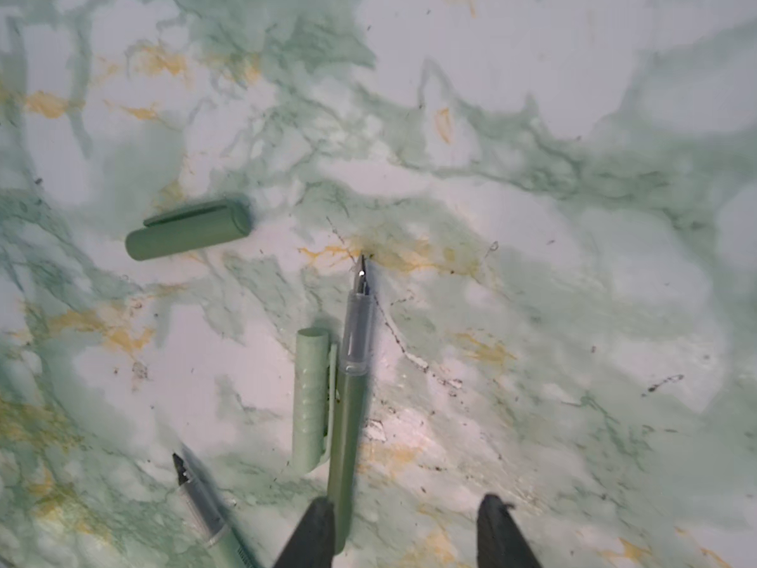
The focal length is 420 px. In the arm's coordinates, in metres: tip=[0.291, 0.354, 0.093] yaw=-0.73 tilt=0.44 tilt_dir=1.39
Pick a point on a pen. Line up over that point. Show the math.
Pen: pixel (231, 555)
Spot straight below the gripper: (444, 392)
Gap right in the picture ≈ -0.099 m
Gap up in the picture ≈ -0.081 m
Picture right, in the arm's axes = (cos(yaw), sin(yaw)) = (cos(-0.73), sin(-0.73)) = (0.745, -0.667)
Picture up, in the arm's axes = (-sin(yaw), cos(yaw)) = (0.667, 0.745)
Move = gap right × picture right + gap up × picture up = -0.099 × (0.745, -0.667) + (-0.081) × (0.667, 0.745) = (-0.128, 0.006) m
New position = tip + move = (0.291, 0.354) + (-0.128, 0.006) = (0.163, 0.360) m
Length of the move = √((-0.128)² + 0.006²) = 0.128 m
Lined up before the move (within 0.02 m)? 0.128 ≥ 0.02, so no
